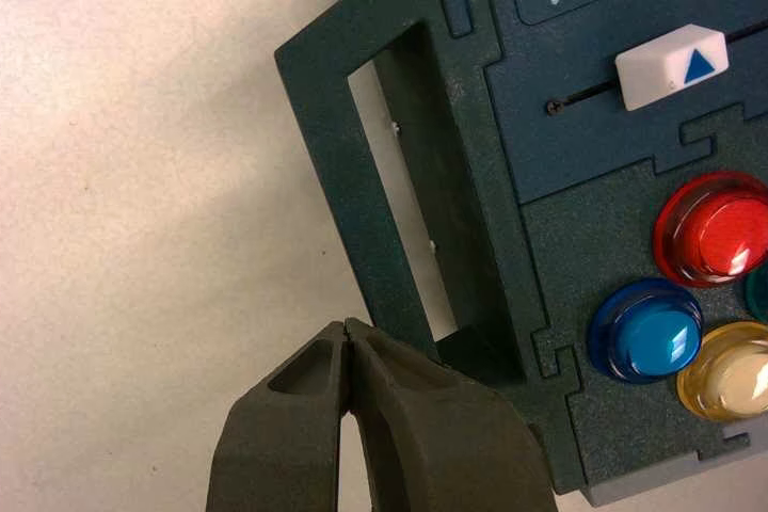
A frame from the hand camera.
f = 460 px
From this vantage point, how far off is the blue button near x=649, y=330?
5.0 inches.

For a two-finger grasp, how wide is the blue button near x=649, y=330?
1.2 inches.

